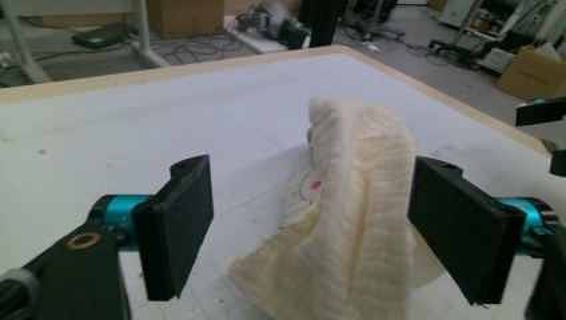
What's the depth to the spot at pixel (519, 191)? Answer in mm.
I'd estimate 323 mm.
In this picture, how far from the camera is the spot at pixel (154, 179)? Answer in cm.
It's roughly 24.4 cm from the lens.
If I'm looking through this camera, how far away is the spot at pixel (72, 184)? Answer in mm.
Its depth is about 225 mm.
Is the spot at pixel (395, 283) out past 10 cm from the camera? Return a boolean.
true
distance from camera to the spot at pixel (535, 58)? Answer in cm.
About 240.8 cm from the camera.
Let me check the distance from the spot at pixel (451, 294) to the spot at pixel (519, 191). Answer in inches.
My estimate is 7.6 in.
